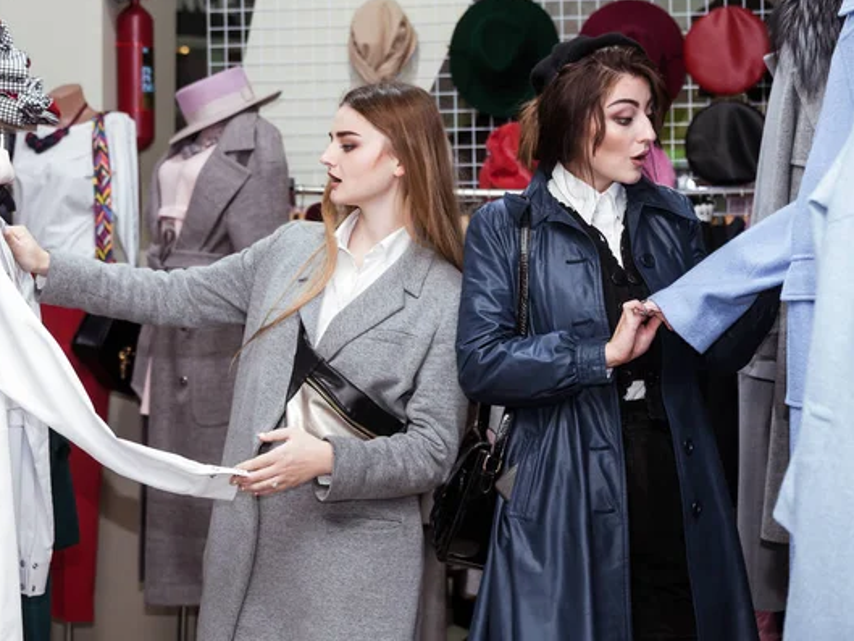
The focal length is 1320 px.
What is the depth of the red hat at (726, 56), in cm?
452.0
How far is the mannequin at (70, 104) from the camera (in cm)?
439.8
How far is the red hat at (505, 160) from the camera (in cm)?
444.9
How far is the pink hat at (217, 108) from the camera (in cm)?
442.6
